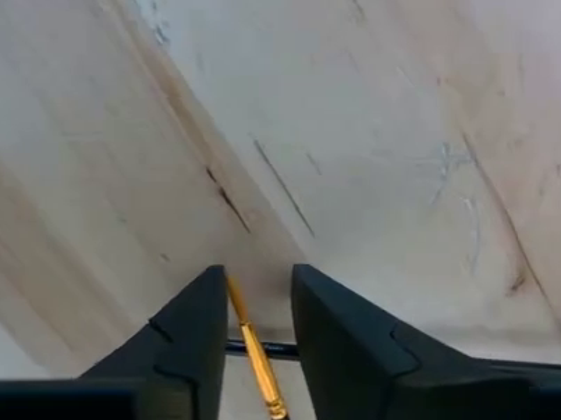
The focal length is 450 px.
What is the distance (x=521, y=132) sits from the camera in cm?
10.9

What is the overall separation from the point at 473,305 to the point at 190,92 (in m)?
0.085

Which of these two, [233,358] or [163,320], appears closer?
[163,320]

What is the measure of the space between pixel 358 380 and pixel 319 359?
1.7cm

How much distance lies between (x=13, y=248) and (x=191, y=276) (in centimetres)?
4.1

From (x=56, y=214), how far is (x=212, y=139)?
3.9cm

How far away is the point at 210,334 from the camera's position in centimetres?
7.1

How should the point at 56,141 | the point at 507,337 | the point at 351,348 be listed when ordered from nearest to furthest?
the point at 351,348 < the point at 56,141 < the point at 507,337

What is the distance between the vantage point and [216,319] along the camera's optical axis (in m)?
0.078

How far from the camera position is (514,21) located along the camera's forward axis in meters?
0.103

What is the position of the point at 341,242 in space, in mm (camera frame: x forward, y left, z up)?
(108, -14, -8)

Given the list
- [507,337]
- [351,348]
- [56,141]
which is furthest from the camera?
[507,337]

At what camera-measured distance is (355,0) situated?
96mm

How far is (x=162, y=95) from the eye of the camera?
0.094 meters

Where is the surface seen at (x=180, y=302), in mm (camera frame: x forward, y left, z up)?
(81, 18, -17)

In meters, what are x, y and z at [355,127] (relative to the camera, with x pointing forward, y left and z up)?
(0.102, -0.016, 0.018)

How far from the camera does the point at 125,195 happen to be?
0.098 m

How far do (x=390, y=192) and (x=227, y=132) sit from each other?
1.56 inches

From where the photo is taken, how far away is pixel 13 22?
0.086 m

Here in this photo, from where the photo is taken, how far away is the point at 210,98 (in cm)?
9.6

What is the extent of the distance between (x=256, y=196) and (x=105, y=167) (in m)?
0.034
